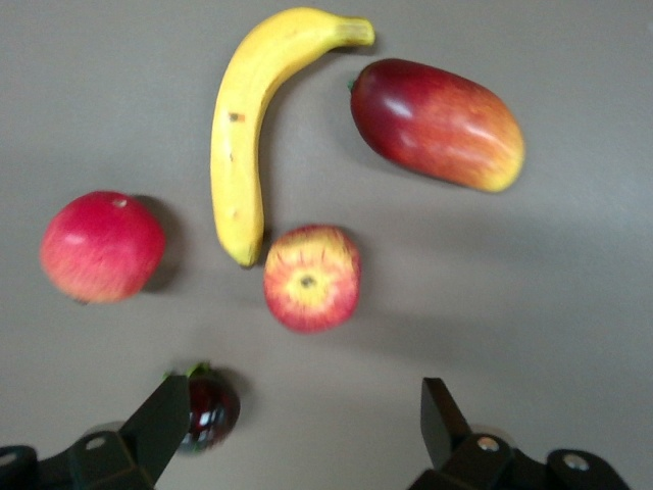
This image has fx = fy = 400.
the point at (412, 196)-to-point at (16, 373) depth gap (centimetres)	5
the point at (82, 241) → the point at (470, 254) length (centimetres)	27
the point at (112, 102) distance to camera (centimetres)	30
the point at (82, 241) vs the point at (470, 254) nearer	point at (82, 241)
3D distance between the point at (575, 324) and the point at (112, 102) (centimetres)	40
